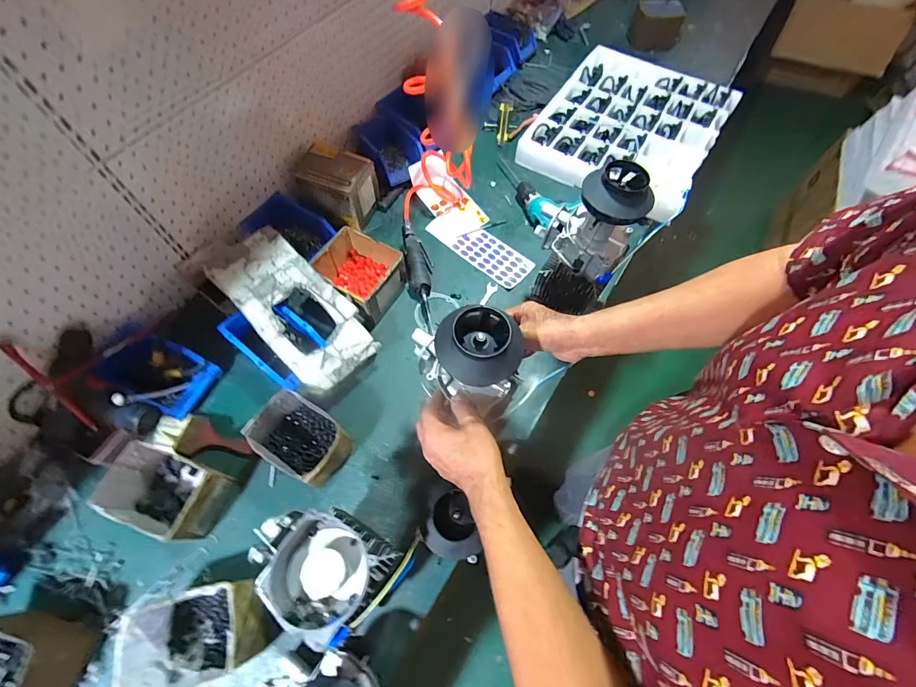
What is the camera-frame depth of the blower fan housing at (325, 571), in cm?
48.9
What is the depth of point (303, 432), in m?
0.637
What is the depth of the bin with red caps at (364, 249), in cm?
81.8
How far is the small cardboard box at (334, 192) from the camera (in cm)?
90.3
